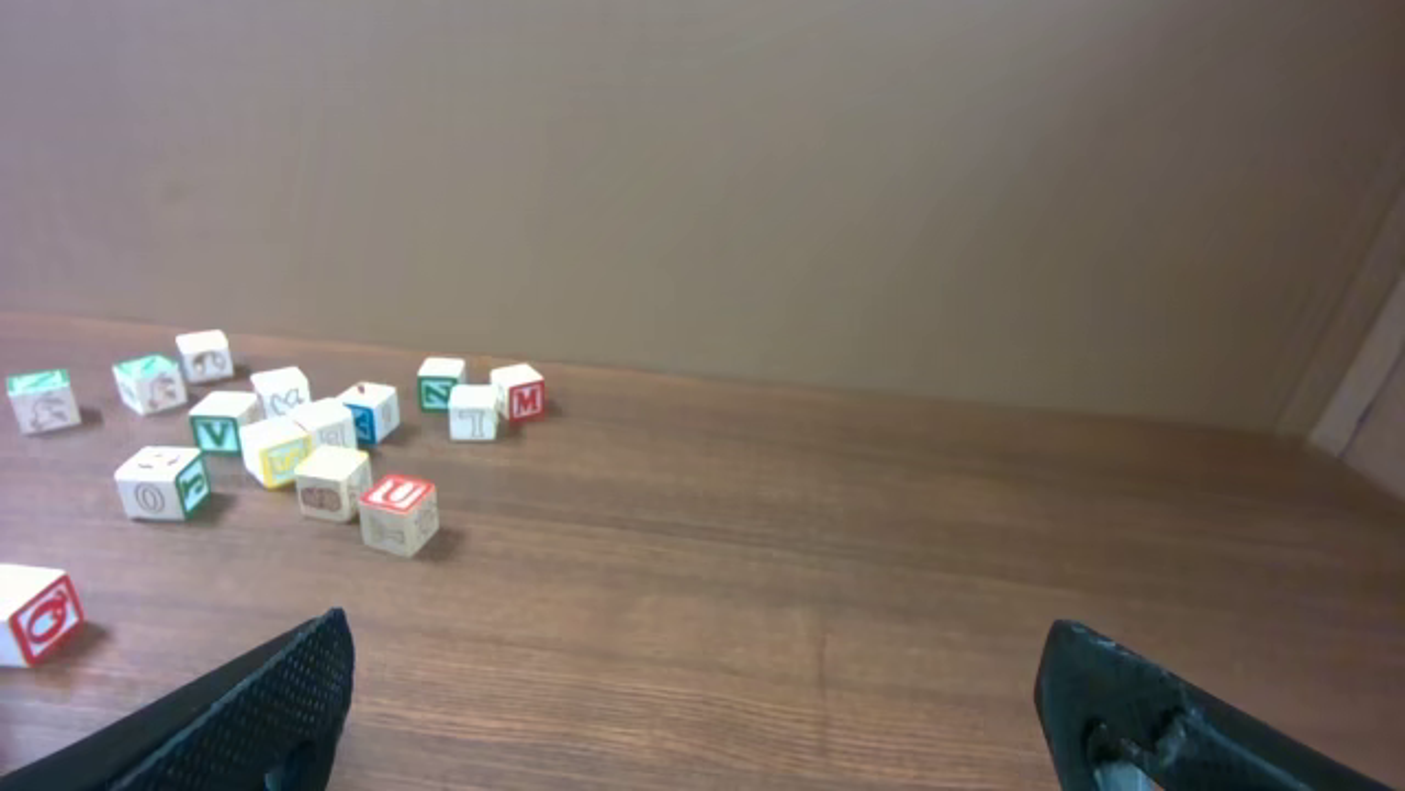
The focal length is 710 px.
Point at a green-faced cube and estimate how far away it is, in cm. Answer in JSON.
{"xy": [227, 409], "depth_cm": 45.3}
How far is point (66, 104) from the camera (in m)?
0.558
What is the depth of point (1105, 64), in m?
0.517
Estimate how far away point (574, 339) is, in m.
0.632
